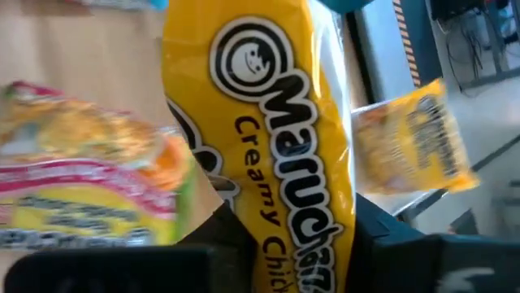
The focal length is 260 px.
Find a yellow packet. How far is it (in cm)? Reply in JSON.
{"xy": [279, 243], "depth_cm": 6.7}
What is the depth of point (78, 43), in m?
0.21
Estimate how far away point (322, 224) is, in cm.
6.5
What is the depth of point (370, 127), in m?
0.34
